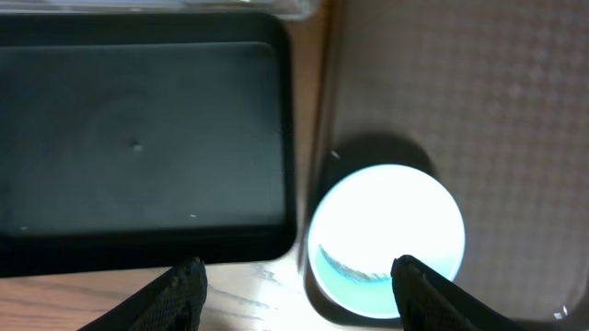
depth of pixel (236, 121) 10.2 in
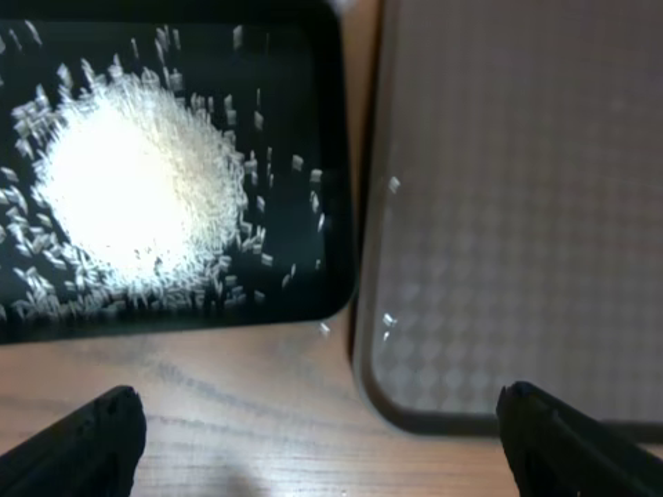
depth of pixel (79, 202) 9.8 in
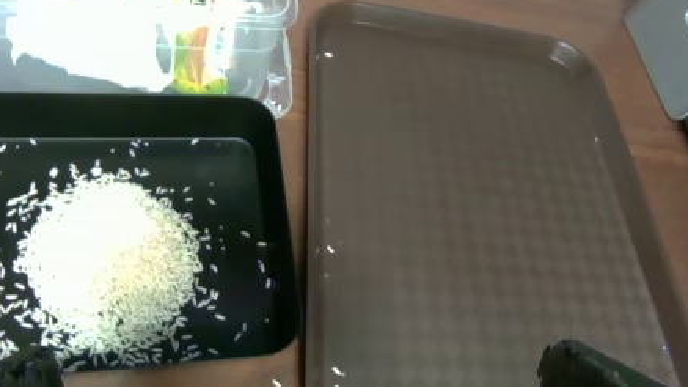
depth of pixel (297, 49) 18.3 in
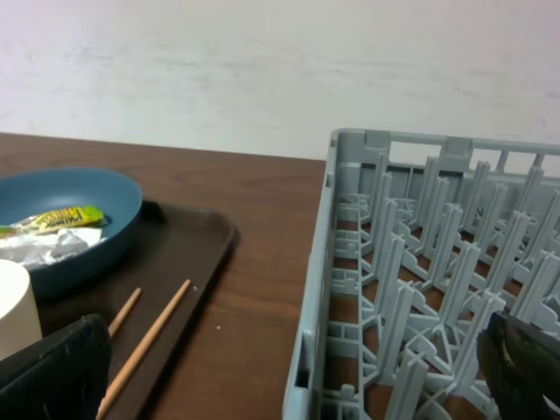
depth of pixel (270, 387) 10.7 in
